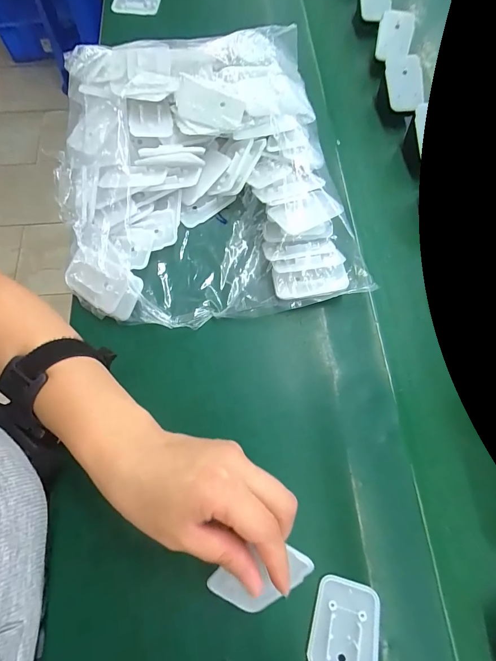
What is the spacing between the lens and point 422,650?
0.764 feet

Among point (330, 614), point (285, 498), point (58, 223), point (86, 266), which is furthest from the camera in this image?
point (58, 223)

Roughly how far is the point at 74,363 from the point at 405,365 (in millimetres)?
285

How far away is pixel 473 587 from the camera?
252 millimetres

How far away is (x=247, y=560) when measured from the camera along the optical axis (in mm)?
192

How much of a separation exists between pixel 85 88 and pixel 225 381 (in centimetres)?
34.0

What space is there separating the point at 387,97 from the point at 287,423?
0.389 m

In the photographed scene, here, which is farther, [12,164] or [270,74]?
[12,164]

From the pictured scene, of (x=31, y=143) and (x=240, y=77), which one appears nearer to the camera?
(x=240, y=77)

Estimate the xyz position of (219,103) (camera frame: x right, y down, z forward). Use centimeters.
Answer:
(-2.8, -22.2, 33.6)

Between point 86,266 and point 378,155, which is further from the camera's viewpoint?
point 378,155

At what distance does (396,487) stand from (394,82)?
1.414 feet

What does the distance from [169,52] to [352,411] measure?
1.324 ft

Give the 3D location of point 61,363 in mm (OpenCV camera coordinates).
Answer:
(-132, 24, 239)

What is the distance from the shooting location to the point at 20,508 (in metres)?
0.174

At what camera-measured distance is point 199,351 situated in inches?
12.61

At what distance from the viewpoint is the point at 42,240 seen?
1190mm

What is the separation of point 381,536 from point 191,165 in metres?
0.388

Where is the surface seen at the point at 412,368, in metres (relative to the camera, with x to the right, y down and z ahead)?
(0.156, 0.037, 0.319)

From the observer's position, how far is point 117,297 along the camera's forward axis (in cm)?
31.8

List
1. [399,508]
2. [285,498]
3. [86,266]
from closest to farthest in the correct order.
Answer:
[285,498], [399,508], [86,266]

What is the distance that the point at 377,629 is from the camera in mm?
232

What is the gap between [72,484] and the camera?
0.260 metres
